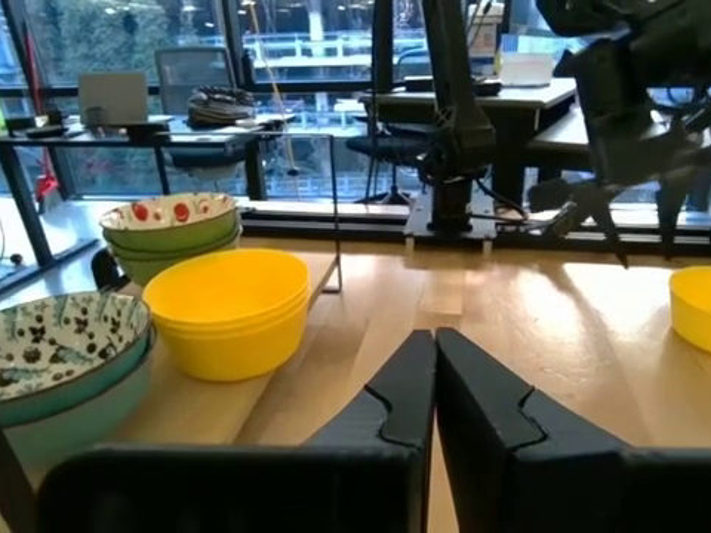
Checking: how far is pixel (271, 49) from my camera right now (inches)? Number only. 122
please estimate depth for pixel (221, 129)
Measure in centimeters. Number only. 208
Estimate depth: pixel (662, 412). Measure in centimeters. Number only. 35
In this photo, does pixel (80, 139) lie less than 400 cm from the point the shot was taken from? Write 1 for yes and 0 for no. 1
